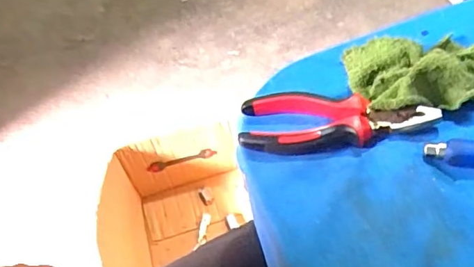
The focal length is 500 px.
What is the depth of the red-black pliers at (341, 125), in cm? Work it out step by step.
Opposite edges: (242, 113), (442, 113)
Actual size across the view: about 16.4 cm
Size in pixels = 442 - 242 = 200 px
Depth = focal length * actual size / size in pixels = 500 * 16.4 / 200 = 41.0 cm
